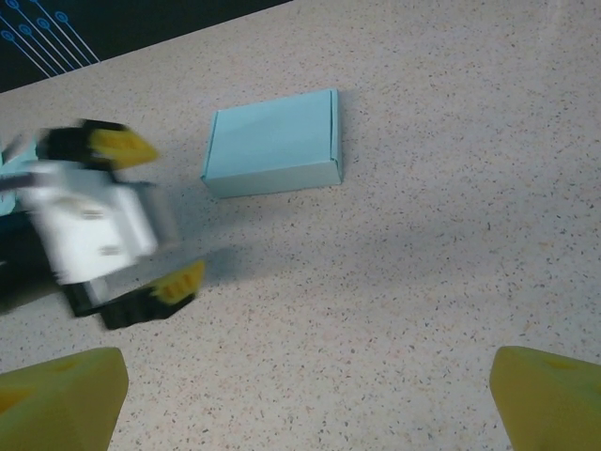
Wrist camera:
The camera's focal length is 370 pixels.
Checking the paper box seen at (272,141) against the point at (441,248), the farther from the camera turns out to be the paper box seen at (272,141).
The distance between the lens and the point at (496,423) is 270 mm.
The depth gap between the point at (40,383) and the farther point at (130,340) is 314 mm.
In terms of distance to the camera, between the point at (187,169) and the point at (487,350) the larger belongs to the point at (187,169).
The depth at the point at (534,169) is 351 mm.
The actual distance between the paper box seen at (272,141) and the point at (130,340) is close to 260 mm.
